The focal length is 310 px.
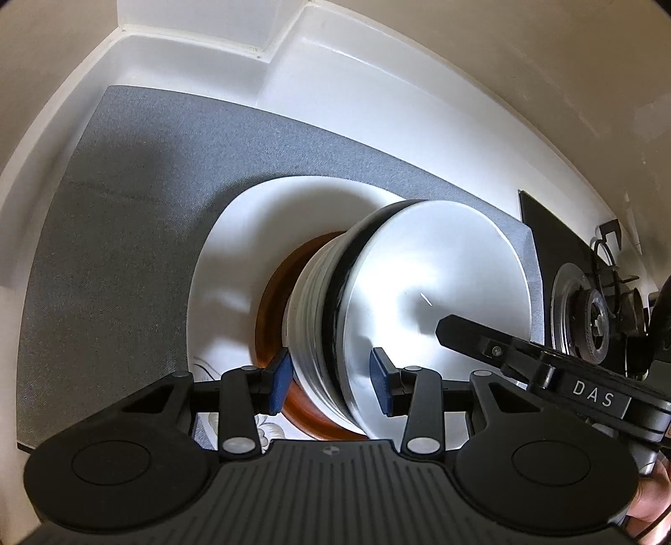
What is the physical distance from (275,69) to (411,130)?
6.44 inches

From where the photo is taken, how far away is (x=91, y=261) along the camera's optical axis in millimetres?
171

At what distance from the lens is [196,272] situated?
0.165 m

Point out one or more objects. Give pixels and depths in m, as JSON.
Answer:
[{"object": "white flower-printed plate", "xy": [227, 252], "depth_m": 0.180}, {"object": "grey mat", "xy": [126, 201], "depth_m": 0.187}, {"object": "white bowl", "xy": [440, 285], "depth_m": 0.169}, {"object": "brown plate", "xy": [271, 302], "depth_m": 0.193}, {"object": "stepped corner wall", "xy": [260, 50], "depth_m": 0.207}, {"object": "burner", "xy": [587, 319], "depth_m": 0.333}]

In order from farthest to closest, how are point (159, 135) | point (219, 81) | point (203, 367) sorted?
point (219, 81), point (159, 135), point (203, 367)

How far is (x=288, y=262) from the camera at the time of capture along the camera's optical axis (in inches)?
8.04

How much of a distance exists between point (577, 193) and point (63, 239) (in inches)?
28.28

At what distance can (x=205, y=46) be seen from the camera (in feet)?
0.636

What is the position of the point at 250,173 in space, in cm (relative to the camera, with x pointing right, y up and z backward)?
(-6.3, 8.3, -22.7)

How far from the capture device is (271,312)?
19.3 cm

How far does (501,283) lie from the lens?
0.154 meters

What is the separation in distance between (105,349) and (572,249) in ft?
2.034

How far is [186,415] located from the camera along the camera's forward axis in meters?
0.077

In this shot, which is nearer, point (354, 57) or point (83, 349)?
point (83, 349)

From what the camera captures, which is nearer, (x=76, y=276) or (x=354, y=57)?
(x=76, y=276)

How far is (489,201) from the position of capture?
345 millimetres

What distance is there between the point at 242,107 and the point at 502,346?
0.262 m

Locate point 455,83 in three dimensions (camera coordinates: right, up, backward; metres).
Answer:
(0.159, 0.257, -0.328)
